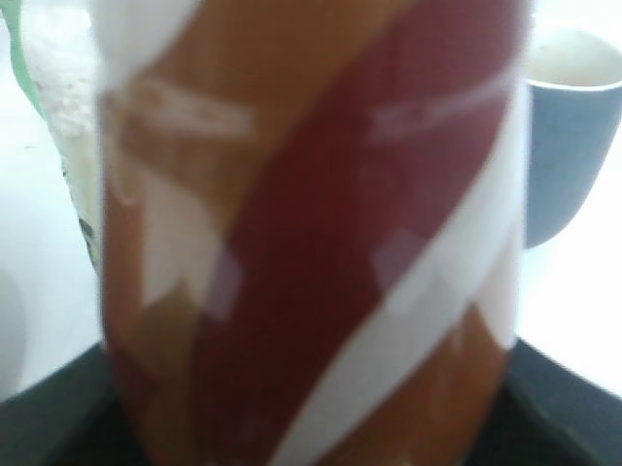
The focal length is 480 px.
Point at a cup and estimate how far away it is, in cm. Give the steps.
Location: (573, 63)
Opposite edges: (573, 217), (574, 27)
Size in the image = sqrt((574 - 573)^2 + (217 - 27)^2) = 190 px
Physical size: about 8.4 cm
Distance = focal length * physical size / size in the image = 480 * 8.4 / 190 = 21.2 cm
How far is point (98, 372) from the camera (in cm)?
7.9
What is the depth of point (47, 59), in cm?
11.8
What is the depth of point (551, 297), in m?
0.201
